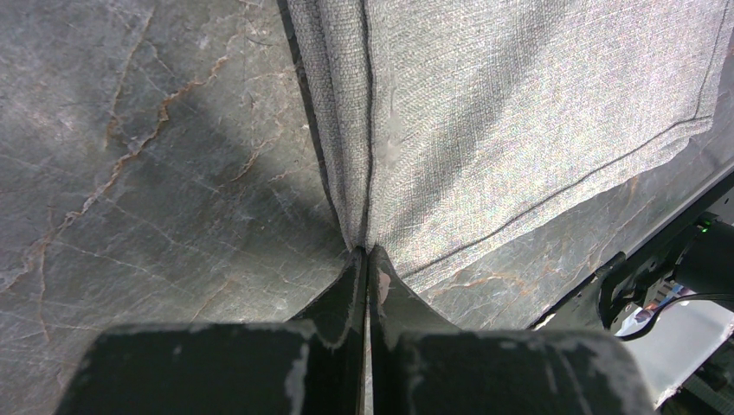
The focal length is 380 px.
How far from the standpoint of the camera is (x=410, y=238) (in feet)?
0.516

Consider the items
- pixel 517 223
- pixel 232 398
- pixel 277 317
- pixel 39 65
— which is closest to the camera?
pixel 232 398

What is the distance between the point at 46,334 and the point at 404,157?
0.123 meters

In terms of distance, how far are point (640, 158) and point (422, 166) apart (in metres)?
0.163

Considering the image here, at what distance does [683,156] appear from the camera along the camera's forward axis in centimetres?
26.5

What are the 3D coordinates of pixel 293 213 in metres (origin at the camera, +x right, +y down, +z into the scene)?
(-0.027, 0.002, 0.129)

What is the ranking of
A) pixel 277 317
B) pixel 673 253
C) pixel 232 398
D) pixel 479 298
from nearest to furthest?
pixel 232 398
pixel 277 317
pixel 479 298
pixel 673 253

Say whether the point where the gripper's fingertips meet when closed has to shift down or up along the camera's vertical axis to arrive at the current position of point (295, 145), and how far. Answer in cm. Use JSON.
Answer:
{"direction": "up", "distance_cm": 3.9}

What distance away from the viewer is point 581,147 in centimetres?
19.2

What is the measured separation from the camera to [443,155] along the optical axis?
14.8cm

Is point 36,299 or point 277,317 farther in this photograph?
point 277,317

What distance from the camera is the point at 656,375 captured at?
1.803ft

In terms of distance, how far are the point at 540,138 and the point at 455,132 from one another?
0.175ft

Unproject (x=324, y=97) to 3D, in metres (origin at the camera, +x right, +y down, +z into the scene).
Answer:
(-0.015, -0.033, 0.112)

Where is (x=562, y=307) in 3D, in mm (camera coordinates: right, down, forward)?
(140, 73, 276)

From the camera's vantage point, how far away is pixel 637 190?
25.3cm

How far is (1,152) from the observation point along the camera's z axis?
0.084 metres

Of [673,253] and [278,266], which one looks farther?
[673,253]

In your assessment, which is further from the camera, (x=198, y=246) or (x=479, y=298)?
(x=479, y=298)

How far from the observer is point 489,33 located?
0.134 metres

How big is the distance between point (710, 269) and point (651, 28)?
22.0 cm

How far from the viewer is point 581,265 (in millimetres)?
261

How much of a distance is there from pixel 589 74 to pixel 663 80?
0.068 m

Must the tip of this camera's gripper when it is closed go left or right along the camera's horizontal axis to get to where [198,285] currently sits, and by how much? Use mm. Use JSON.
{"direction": "left", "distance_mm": 56}

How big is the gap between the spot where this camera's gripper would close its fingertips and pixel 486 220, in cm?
6.5

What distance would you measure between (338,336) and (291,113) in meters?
0.072

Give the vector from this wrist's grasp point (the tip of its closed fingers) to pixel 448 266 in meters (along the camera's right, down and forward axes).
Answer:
(0.038, 0.009, 0.030)
